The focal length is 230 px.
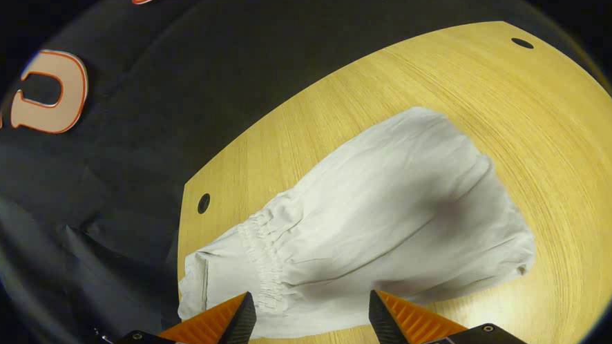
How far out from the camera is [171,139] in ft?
1.528

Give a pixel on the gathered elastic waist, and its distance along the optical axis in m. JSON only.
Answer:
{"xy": [266, 262], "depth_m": 0.255}

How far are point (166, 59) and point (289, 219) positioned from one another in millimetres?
379

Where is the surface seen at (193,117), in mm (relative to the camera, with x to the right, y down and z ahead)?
(-248, -148, 439)

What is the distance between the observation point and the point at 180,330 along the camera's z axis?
0.070m

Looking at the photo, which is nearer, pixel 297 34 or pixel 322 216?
pixel 322 216

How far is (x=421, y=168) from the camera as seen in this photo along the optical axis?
0.194 meters

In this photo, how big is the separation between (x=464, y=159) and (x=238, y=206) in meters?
0.376

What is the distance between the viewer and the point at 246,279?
283 millimetres

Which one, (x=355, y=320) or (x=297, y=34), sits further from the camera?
(x=297, y=34)

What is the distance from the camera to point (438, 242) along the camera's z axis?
0.154 m

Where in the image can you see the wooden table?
(553, 135)

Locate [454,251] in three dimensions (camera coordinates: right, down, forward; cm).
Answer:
(12.4, 6.9, 14.2)

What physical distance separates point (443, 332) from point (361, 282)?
0.386ft

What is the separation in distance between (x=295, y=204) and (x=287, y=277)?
0.107 m

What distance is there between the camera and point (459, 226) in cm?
14.9

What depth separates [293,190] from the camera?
303mm

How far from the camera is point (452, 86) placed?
0.850 feet

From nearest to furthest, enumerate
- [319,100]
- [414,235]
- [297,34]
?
[414,235]
[297,34]
[319,100]
